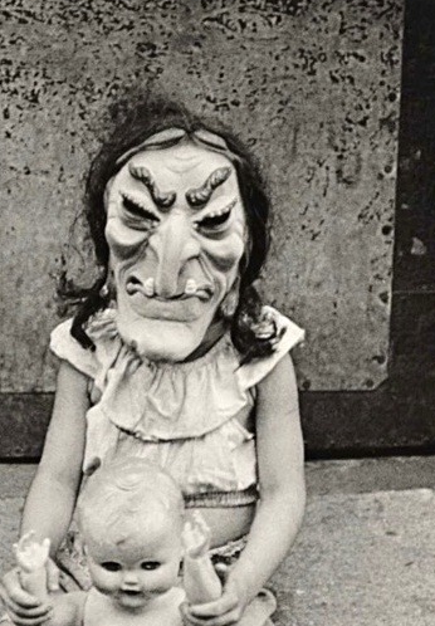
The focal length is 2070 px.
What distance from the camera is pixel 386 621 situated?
3.91 metres

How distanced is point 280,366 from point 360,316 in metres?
1.01

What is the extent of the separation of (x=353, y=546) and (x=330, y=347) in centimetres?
58

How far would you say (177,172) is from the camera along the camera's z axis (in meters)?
3.52

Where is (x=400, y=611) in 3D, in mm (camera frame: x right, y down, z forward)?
(351, 573, 3962)

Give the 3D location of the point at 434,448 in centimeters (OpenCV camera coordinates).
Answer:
(50, 31, 477)

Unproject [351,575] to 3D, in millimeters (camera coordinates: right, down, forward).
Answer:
(267, 522, 4118)

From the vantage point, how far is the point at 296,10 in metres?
4.49

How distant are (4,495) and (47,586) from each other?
1094 millimetres

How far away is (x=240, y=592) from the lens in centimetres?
347

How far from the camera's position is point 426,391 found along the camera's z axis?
4736 millimetres

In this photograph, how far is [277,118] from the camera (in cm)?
455

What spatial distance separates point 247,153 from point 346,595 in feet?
3.02

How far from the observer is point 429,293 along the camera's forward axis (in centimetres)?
468

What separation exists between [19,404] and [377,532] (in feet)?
2.91

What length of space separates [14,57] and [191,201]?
1.10 metres

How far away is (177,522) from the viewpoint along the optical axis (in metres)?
3.34

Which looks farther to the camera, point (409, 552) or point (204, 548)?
point (409, 552)

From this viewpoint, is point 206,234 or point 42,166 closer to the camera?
point 206,234

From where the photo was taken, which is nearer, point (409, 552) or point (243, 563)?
point (243, 563)

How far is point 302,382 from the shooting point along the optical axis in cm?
469
